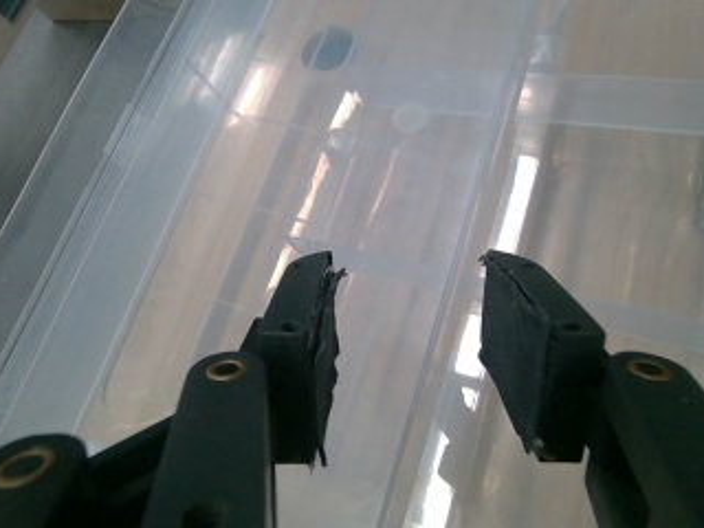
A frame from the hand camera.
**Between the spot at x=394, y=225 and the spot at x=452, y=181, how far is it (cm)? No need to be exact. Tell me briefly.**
My estimate is 5 centimeters.

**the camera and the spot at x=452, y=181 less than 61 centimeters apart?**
Yes.

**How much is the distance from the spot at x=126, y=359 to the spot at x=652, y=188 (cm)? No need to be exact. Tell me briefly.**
Around 39 centimeters, point to point.

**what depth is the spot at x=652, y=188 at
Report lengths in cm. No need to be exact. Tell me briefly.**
It's about 29 centimeters away.

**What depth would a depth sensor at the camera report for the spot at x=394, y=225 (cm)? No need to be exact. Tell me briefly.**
34 centimeters from the camera.

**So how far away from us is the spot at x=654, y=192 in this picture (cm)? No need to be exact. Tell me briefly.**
Around 29 centimeters.

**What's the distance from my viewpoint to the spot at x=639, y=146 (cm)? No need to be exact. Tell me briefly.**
Maybe 30 centimeters.

